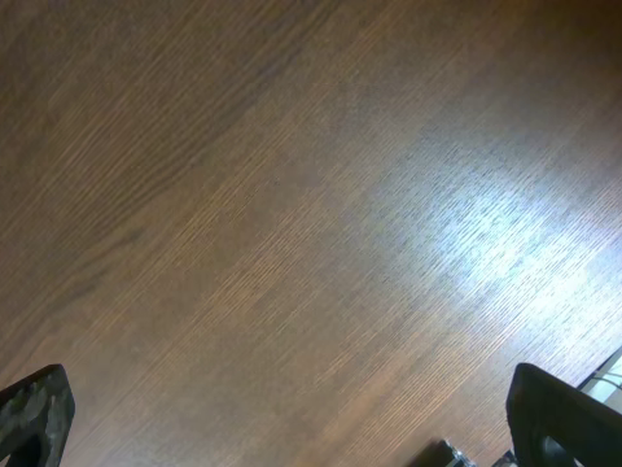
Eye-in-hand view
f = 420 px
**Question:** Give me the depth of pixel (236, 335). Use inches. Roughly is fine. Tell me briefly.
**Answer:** Roughly 13 inches.

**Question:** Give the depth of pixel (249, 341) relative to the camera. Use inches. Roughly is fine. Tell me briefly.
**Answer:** 13 inches or so.

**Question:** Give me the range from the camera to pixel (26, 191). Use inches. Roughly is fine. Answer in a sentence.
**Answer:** It's about 11 inches away.

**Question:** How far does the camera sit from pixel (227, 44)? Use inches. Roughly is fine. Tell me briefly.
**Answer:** 11 inches.

